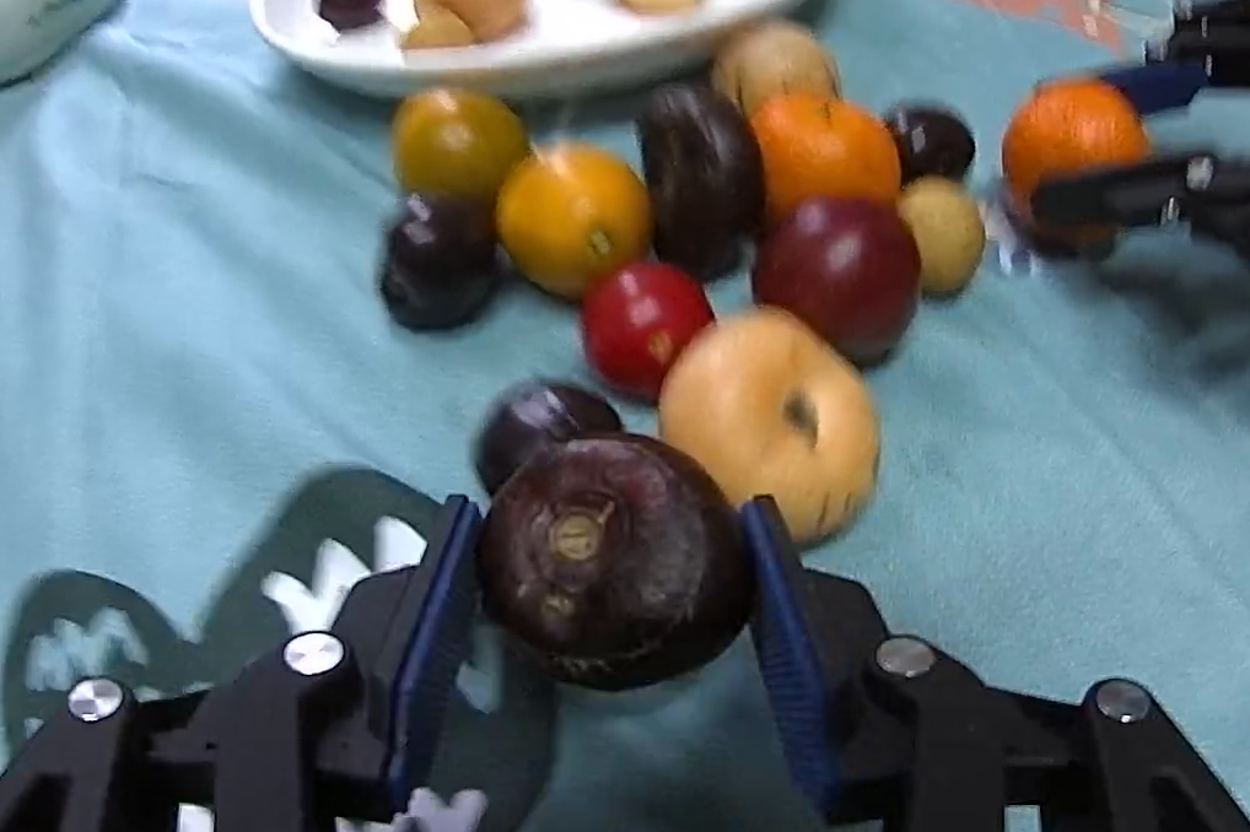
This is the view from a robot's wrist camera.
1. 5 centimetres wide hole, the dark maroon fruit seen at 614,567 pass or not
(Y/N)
Y.
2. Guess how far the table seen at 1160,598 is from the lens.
Roughly 12 centimetres.
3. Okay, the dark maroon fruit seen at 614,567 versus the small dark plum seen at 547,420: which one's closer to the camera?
The dark maroon fruit.
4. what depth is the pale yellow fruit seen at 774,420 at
Roughly 13 centimetres.
